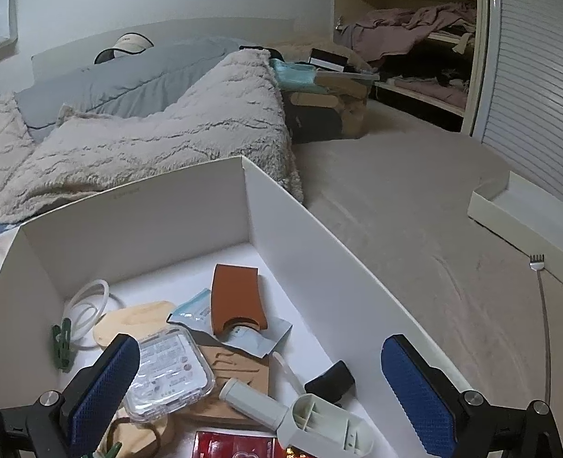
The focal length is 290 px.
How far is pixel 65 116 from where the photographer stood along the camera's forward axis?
2.037 ft

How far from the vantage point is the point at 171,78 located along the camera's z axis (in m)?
0.73

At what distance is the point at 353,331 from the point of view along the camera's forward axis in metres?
0.19

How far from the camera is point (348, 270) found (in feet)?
0.58

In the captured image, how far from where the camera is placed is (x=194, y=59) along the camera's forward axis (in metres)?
0.75

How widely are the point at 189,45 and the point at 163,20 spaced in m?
0.32

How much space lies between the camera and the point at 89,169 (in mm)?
407

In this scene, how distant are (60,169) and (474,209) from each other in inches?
30.49

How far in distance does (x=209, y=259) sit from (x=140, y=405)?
0.20 metres

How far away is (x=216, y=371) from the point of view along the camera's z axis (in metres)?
0.20

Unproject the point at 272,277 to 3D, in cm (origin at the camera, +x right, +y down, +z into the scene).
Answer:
(-1.0, 5.4, 31.3)

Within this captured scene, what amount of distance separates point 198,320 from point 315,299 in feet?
0.33

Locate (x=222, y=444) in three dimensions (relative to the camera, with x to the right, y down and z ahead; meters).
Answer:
(-0.038, 0.143, 0.149)

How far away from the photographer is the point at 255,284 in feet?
0.89

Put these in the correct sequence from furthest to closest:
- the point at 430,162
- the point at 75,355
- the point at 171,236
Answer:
the point at 430,162
the point at 171,236
the point at 75,355

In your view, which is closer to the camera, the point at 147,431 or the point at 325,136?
the point at 147,431

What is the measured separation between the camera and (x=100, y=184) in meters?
0.40

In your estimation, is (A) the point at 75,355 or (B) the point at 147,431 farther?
(A) the point at 75,355

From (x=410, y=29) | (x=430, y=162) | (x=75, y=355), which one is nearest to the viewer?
(x=75, y=355)

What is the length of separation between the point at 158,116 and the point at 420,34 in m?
0.95

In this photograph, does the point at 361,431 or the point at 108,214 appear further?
the point at 108,214

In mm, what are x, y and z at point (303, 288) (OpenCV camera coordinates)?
(20, 51, 248)

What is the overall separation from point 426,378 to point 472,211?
1.612 ft
